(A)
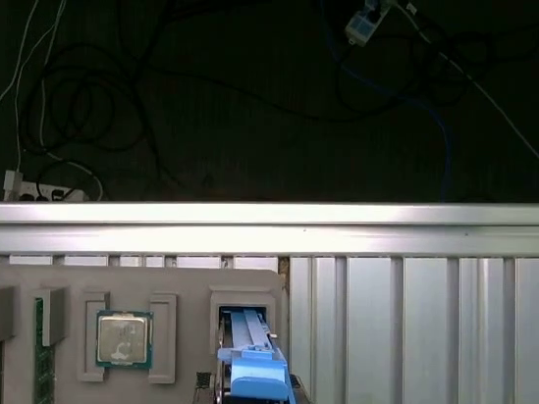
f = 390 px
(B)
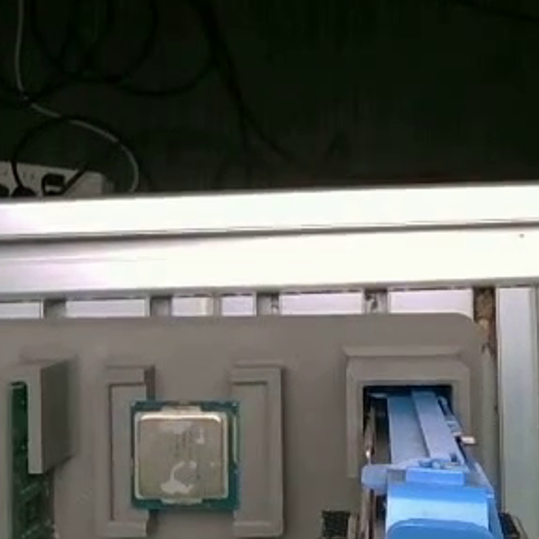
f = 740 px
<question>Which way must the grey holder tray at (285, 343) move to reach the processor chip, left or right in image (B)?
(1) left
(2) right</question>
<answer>(1)</answer>
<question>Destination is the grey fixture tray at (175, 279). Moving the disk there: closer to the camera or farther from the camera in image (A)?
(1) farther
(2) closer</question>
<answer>(1)</answer>
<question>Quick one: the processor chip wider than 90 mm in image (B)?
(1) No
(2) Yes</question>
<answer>(1)</answer>
